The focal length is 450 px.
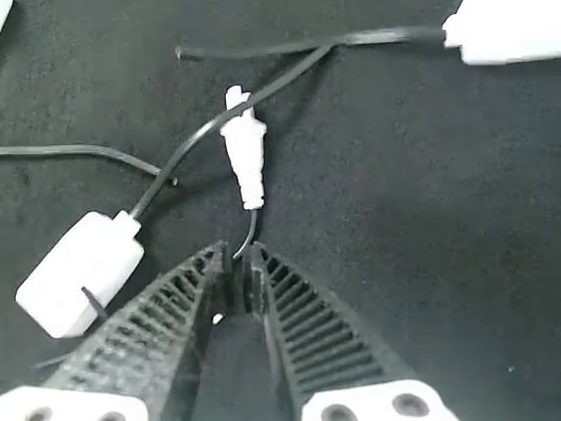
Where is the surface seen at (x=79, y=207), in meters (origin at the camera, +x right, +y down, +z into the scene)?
(-0.097, -0.001, 0.215)

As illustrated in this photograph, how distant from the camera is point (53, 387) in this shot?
0.082m

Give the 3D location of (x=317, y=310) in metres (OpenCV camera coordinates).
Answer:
(0.009, 0.024, 0.108)

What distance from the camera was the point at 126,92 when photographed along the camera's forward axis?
22.5 cm

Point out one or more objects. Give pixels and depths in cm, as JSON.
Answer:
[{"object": "white two-prong plug", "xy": [245, 160], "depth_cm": 19.7}]

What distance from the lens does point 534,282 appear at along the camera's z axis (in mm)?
185

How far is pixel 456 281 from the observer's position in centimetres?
18.8

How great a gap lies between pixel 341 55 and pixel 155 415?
18.3 cm

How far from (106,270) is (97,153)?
63mm

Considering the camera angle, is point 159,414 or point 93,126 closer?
point 159,414

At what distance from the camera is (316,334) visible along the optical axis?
99 mm

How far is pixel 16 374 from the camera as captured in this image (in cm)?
20.1

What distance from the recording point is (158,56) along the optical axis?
227 millimetres

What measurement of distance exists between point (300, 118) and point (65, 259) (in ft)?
0.397

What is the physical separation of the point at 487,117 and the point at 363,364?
0.490ft

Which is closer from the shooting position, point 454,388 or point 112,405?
point 112,405

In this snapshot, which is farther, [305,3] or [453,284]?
[305,3]

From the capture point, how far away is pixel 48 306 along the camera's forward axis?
0.607 ft
